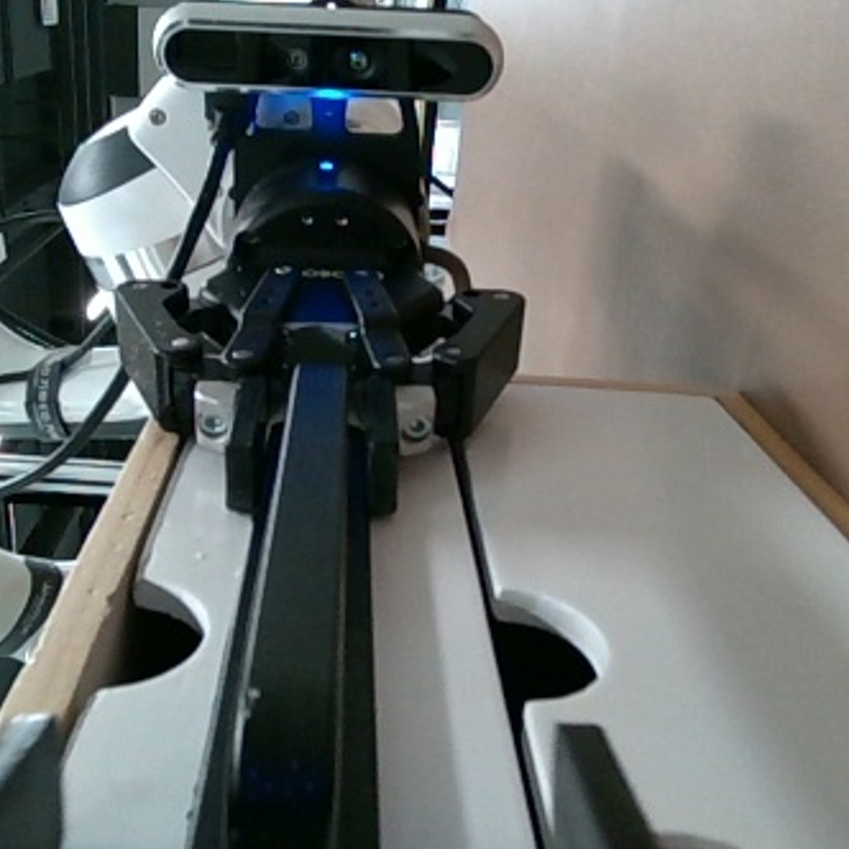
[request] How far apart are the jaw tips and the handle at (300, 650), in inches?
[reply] 1.1 inches
